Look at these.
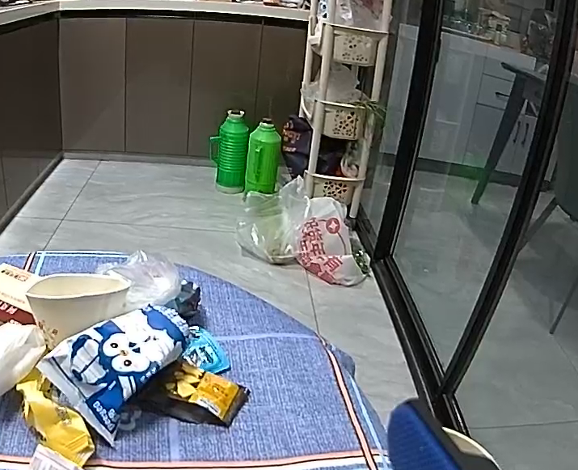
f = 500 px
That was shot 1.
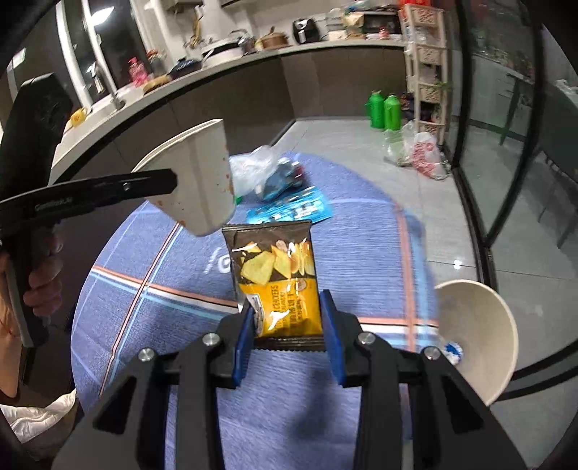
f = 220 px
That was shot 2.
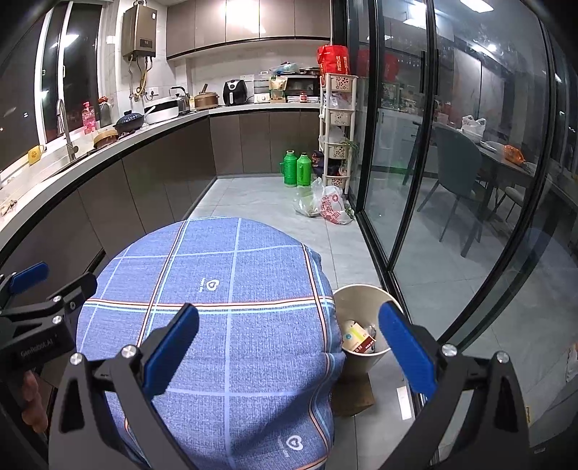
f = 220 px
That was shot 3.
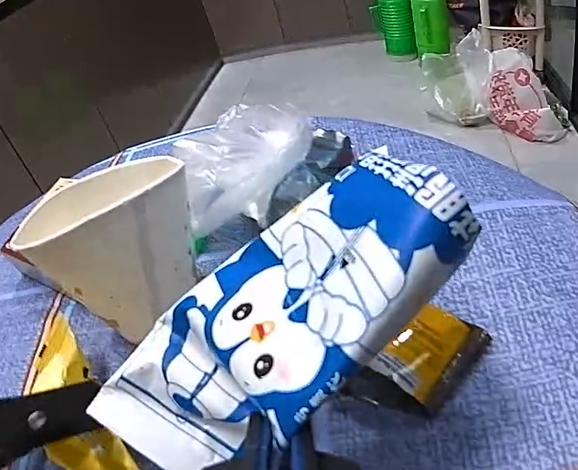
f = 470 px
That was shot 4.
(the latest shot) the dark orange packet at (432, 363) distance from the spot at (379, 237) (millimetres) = 89
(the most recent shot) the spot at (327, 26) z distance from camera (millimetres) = 1990
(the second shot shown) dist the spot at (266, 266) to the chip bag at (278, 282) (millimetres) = 9
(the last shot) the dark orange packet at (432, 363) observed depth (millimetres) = 173
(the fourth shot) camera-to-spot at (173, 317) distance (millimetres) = 137
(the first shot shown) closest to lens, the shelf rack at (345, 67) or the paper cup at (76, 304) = paper cup
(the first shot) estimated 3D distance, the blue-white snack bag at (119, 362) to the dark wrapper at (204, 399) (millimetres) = 79
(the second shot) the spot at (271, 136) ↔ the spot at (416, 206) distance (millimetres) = 1276
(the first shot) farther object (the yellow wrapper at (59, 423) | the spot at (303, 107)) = spot at (303, 107)
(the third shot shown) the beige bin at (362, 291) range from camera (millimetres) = 531
